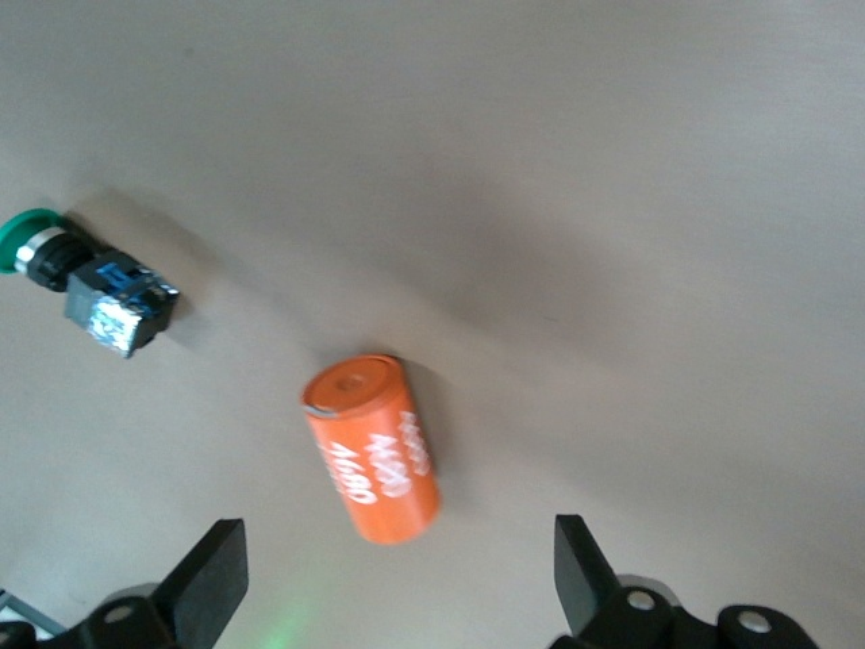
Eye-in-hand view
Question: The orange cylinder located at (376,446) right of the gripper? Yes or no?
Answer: No

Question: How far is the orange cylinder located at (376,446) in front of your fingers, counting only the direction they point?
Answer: 6.0 centimeters forward.

